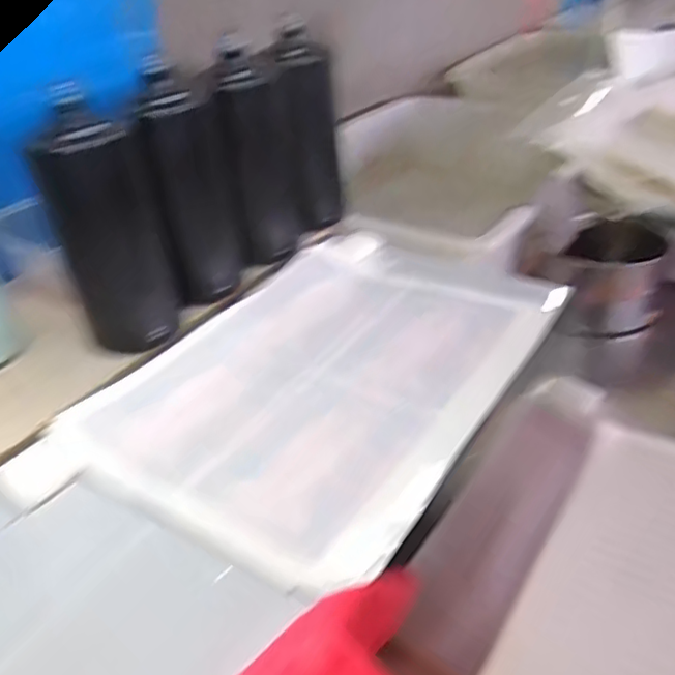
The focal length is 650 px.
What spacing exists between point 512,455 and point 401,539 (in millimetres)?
223

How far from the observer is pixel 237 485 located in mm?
397

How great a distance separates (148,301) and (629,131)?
59.4 cm

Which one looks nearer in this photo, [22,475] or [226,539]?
[226,539]

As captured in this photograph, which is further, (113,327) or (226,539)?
(113,327)

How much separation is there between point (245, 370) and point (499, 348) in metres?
0.192

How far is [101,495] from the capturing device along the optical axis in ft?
1.287

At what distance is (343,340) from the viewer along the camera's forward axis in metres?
0.502

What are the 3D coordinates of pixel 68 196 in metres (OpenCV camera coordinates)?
(-0.190, -0.100, 0.457)

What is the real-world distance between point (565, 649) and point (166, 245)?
44.6 centimetres

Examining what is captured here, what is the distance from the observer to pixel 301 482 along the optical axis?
0.400 meters

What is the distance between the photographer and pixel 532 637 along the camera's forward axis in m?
0.505

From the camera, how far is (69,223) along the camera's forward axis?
1.530 ft

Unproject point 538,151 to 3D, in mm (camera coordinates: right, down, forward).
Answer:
(263, -243, 844)

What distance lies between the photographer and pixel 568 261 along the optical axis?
67.9cm

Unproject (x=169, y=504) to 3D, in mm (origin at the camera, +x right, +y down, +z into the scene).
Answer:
(-99, 99, 381)

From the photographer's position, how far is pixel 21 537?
383 mm

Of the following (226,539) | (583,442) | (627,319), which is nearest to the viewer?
(226,539)

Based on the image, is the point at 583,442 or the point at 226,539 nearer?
the point at 226,539

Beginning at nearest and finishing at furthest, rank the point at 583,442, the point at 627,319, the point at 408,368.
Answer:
the point at 408,368 < the point at 583,442 < the point at 627,319

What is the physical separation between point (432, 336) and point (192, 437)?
19.4 centimetres

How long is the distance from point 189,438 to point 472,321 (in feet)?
0.768

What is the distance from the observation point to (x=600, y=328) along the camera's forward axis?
713mm
